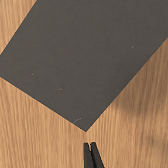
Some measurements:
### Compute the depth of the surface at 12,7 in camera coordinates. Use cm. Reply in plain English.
The surface at 12,7 sits about 12.0 cm away.

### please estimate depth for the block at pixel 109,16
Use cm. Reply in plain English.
About 6.7 cm from the camera.

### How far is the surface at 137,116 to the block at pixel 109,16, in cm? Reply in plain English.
They're about 11.8 cm apart.

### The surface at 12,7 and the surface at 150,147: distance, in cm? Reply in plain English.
approx 16.7 cm

